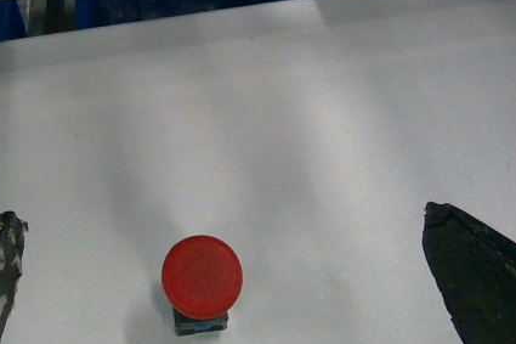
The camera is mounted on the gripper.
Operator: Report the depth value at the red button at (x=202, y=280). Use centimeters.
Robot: 22.6 cm
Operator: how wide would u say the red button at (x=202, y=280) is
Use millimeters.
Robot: 38 mm
